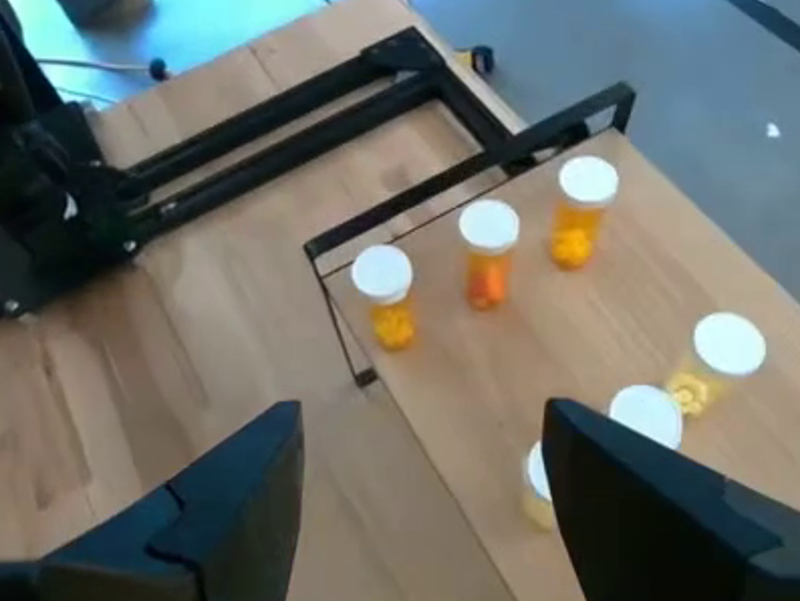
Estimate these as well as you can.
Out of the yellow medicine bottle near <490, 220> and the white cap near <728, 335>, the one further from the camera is the yellow medicine bottle.
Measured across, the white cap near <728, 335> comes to 26 mm.
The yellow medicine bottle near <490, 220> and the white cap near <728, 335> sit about 107 mm from each other.
